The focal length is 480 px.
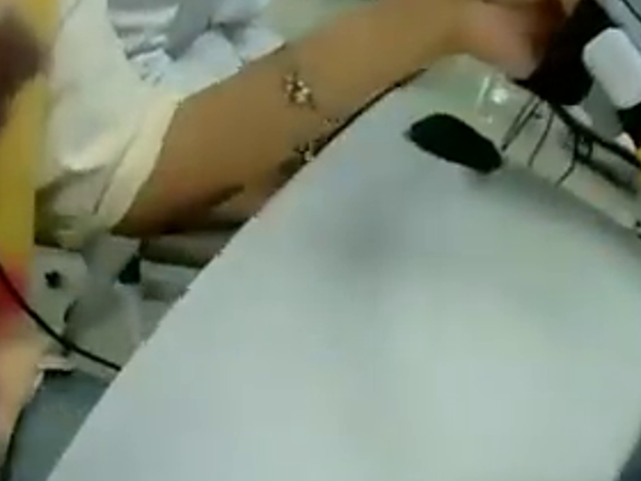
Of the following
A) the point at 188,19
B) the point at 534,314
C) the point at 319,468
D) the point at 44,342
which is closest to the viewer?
the point at 319,468

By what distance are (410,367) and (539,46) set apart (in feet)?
0.61

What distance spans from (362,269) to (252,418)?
12.8 centimetres

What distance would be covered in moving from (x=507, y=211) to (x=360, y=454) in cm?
31.1

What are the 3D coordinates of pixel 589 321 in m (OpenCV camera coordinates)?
(0.206, 0.054, 0.328)

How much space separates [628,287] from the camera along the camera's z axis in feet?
1.33

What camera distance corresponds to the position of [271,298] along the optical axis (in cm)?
24.9

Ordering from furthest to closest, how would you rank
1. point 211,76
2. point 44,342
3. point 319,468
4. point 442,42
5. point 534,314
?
point 211,76
point 44,342
point 534,314
point 442,42
point 319,468

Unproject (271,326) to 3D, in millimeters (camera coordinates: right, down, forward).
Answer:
(-24, 41, 234)

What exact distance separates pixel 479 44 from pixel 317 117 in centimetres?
10.8

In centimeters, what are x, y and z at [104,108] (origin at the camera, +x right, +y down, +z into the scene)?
(-14.7, -9.8, 30.1)

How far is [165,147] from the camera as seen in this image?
1.088ft

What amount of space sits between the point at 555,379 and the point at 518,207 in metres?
0.23

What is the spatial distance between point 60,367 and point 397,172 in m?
0.34

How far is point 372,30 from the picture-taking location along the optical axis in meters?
0.25

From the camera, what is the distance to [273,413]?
19.4cm

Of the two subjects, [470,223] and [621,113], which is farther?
[470,223]

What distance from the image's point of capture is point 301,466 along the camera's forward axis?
6.94 inches

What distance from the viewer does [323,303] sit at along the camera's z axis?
0.846ft

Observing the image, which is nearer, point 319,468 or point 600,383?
point 319,468

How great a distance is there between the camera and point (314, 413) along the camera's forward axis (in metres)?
0.20

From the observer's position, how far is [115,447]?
0.16 m

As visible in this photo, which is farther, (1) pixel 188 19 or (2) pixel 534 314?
(1) pixel 188 19
